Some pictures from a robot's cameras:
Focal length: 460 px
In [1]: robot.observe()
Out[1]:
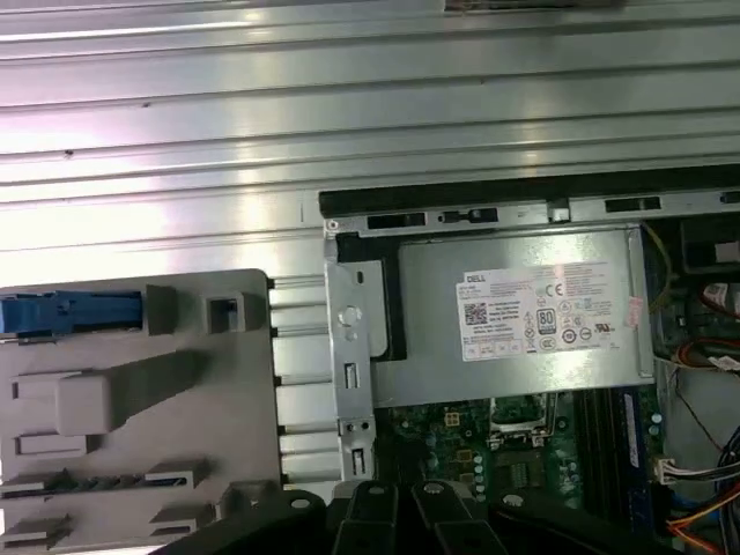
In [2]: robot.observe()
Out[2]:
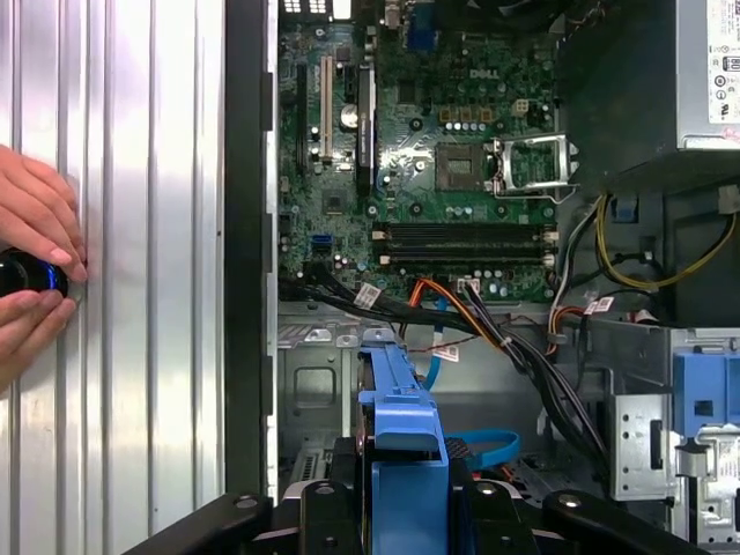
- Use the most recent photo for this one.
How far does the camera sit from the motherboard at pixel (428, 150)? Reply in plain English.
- Seen from the camera, the motherboard at pixel (428, 150) lies at a depth of 0.402 metres.
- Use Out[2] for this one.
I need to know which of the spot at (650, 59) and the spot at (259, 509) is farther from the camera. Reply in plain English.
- Between the spot at (650, 59) and the spot at (259, 509), the more distant from the lens is the spot at (650, 59).
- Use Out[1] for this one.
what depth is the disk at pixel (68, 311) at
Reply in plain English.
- From where the picture was taken, the disk at pixel (68, 311) is about 0.247 metres away.
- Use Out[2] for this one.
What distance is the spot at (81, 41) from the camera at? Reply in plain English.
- From the lens, the spot at (81, 41) is about 0.408 metres away.
